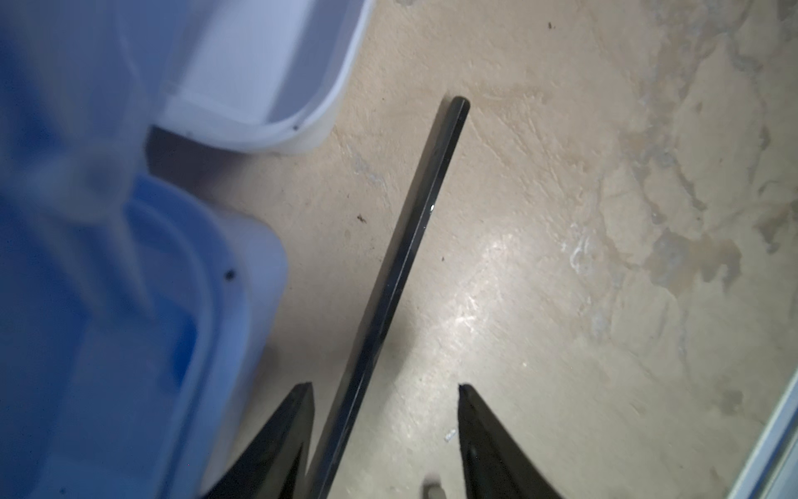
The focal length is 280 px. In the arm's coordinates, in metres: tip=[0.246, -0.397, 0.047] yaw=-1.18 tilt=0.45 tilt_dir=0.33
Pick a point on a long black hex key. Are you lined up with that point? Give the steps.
Long black hex key: at (415, 241)
Where the gripper would land: (379, 361)
Gap right in the picture ≈ 0.015 m
Gap up in the picture ≈ 0.050 m
Picture right, in the arm's axes = (cos(yaw), sin(yaw)) = (cos(-1.18), sin(-1.18)) = (0.381, -0.925)
Picture up, in the arm's axes = (-sin(yaw), cos(yaw)) = (0.925, 0.381)
Move = gap right × picture right + gap up × picture up = 0.015 × (0.381, -0.925) + 0.050 × (0.925, 0.381) = (0.052, 0.005) m
Target = tip + move = (0.246, -0.397) + (0.052, 0.005) = (0.298, -0.392) m
Length of the move = √(0.052² + 0.005²) = 0.052 m
Lined up (within 0.02 m)? 0.052 ≥ 0.02, so no
